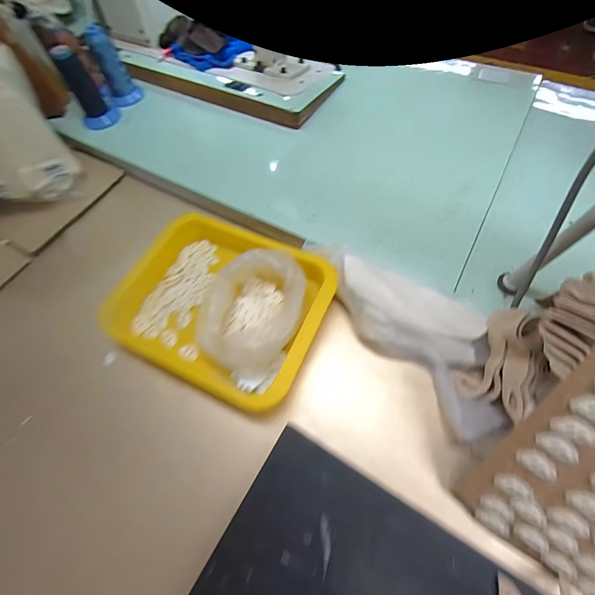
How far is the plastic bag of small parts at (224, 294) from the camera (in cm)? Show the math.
Opposite edges: (250, 249), (251, 374)
Actual span ≈ 15.2 cm
Span in pixels = √((251 - 250)² + (374 - 249)²) = 125 px
Focal length ≈ 300 px
Depth = focal length · actual span / span in pixels = 300 · 15.2 / 125 = 36.5 cm
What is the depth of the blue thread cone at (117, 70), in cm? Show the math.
Opposite edges: (87, 27), (132, 105)
Actual span ≈ 16.5 cm
Span in pixels = √((132 - 87)² + (105 - 27)²) = 90 px
Depth = focal length · actual span / span in pixels = 300 · 16.5 / 90 = 55.0 cm
